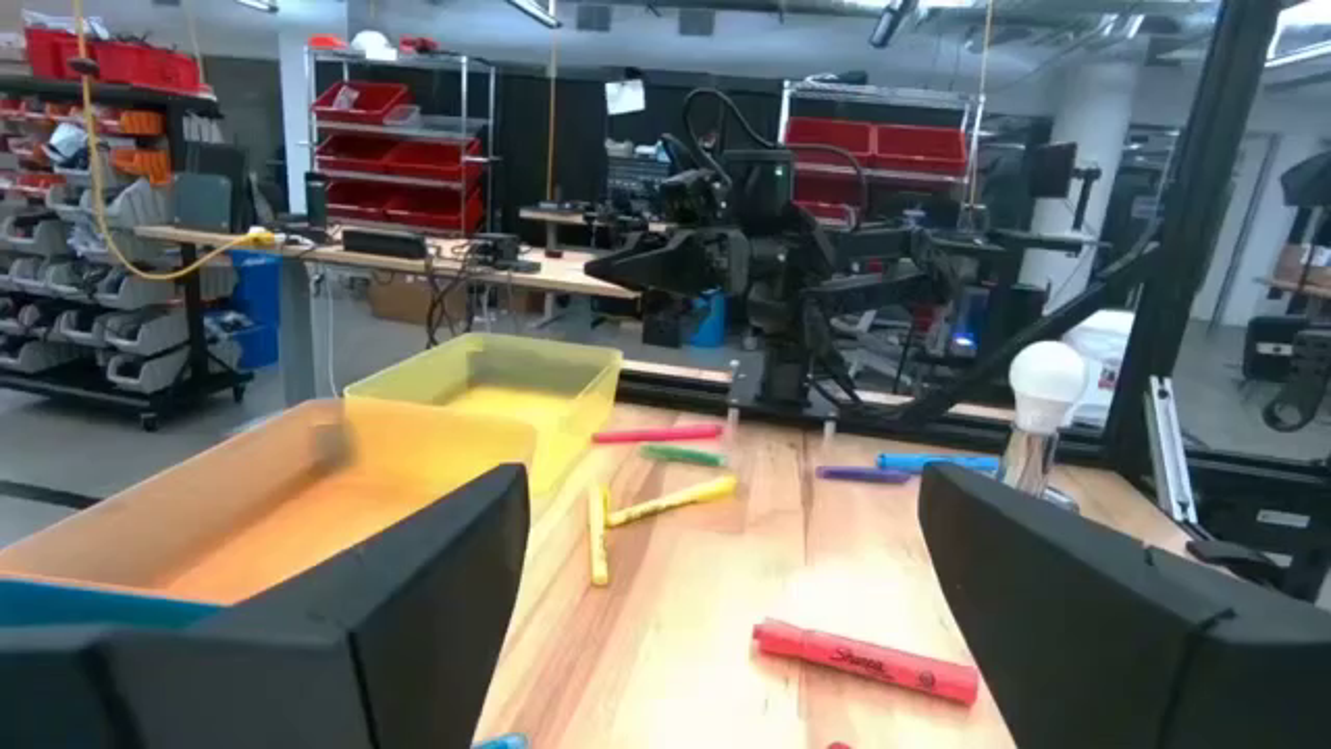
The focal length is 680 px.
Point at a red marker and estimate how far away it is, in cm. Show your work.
Position in the image: (945, 679)
Opposite edges: (753, 630), (977, 688)
Apparent size = sqrt((977 - 753)^2 + (688 - 630)^2) = 231 px
Real size ≈ 12.2 cm
Distance = focal length * real size / apparent size = 680 * 12.2 / 231 = 35.9 cm
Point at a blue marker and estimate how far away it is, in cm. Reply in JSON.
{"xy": [895, 460], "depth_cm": 65.7}
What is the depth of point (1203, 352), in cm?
450.5
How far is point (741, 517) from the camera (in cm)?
54.3
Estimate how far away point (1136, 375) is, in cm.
69.1
